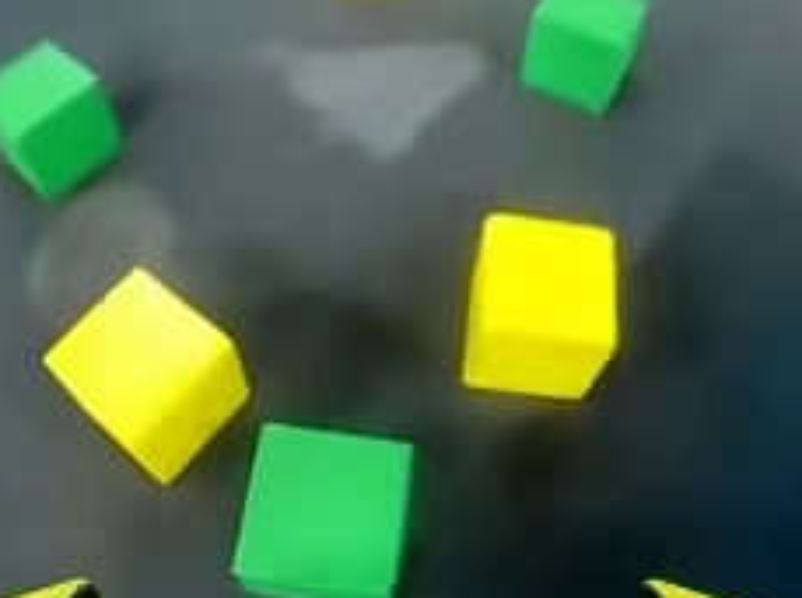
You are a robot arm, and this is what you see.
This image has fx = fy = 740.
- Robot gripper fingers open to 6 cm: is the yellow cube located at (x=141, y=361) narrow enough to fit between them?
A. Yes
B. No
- A
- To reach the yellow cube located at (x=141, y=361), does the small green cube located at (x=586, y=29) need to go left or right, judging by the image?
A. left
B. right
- A
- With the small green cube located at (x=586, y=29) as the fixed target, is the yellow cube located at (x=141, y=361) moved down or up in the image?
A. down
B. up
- B
